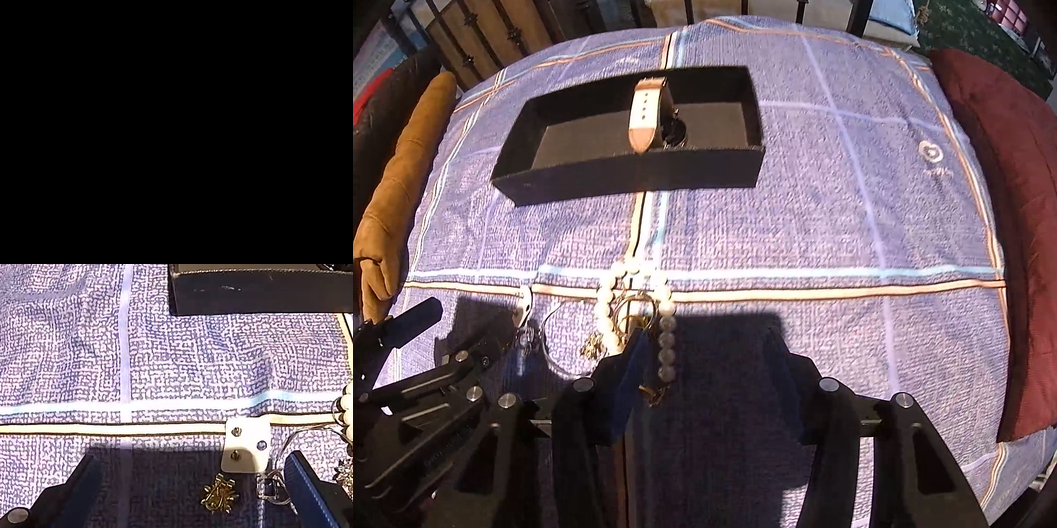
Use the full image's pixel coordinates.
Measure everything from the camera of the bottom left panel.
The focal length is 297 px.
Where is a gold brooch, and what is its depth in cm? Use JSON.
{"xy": [220, 493], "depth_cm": 13.9}
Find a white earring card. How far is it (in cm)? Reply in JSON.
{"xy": [246, 445], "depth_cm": 15.0}
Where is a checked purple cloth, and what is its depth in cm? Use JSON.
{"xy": [50, 318], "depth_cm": 18.4}
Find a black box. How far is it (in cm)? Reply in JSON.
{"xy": [291, 294], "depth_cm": 16.7}
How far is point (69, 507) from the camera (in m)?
0.08
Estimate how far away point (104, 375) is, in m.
0.17
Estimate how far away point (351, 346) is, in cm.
17.7
